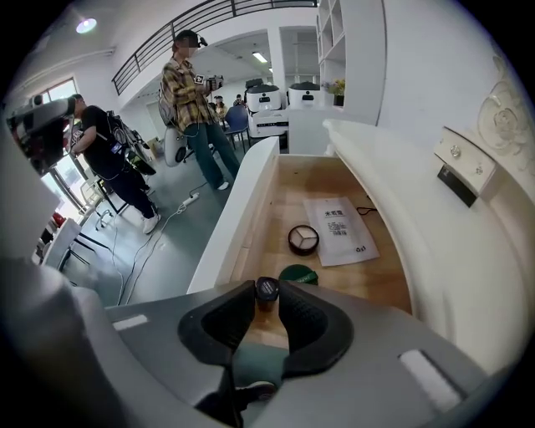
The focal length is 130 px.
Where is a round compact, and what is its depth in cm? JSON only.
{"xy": [303, 240], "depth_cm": 19.7}
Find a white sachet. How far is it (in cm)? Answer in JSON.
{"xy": [338, 230], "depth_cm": 21.2}
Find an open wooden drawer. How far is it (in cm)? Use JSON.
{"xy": [276, 210], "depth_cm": 25.8}
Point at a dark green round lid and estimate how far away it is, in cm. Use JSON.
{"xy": [298, 273], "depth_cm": 16.8}
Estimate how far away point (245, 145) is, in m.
2.436
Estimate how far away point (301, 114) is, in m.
0.656
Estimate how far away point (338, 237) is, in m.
0.202
